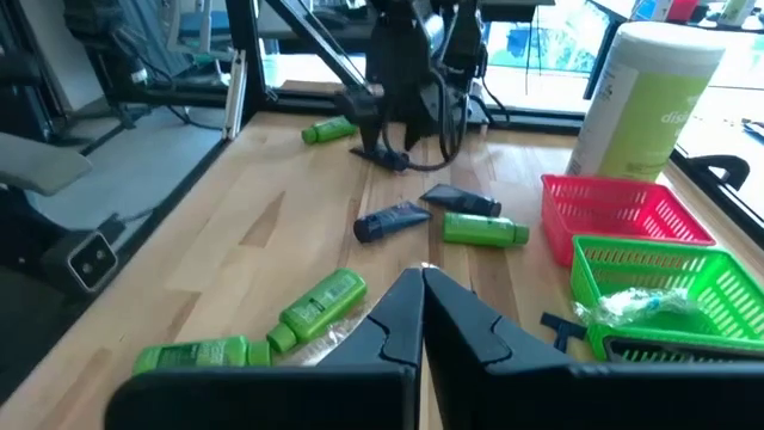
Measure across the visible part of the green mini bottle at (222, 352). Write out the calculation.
Real span ≈ 9.8 cm
Edge pixels: (138, 357), (270, 350)
Apparent span = √((270 − 138)² + (357 − 350)²) = 132 px
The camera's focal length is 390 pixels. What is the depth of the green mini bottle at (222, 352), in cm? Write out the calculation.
Distance = focal length × real span ÷ apparent span = 390 × 9.8 ÷ 132 = 29.0 cm
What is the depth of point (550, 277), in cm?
41.1
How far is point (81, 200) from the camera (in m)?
1.711
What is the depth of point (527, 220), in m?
0.489
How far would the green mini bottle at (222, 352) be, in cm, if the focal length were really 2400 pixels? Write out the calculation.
Distance = focal length × real span ÷ apparent span = 2400 × 9.8 ÷ 132 = 178.2 cm
